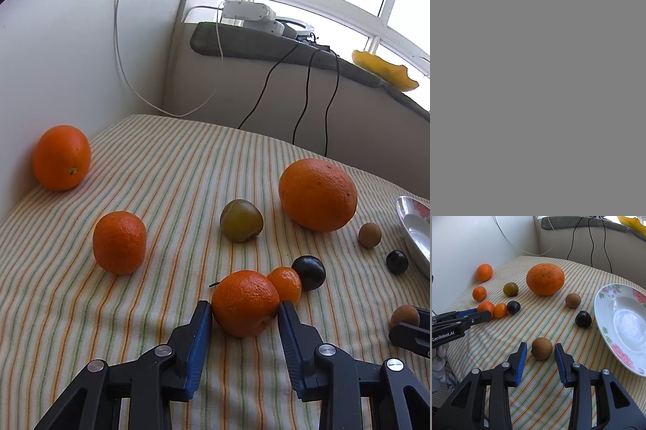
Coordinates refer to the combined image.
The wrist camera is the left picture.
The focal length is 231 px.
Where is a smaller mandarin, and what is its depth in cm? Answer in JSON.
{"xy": [287, 284], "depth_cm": 13.5}
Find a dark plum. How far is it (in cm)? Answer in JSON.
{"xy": [309, 271], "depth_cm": 14.7}
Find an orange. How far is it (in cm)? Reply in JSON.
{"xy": [61, 158], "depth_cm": 14.2}
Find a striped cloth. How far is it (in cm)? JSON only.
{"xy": [61, 298], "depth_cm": 10.3}
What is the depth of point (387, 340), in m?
0.139
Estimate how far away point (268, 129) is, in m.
0.451
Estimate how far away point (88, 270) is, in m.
0.124
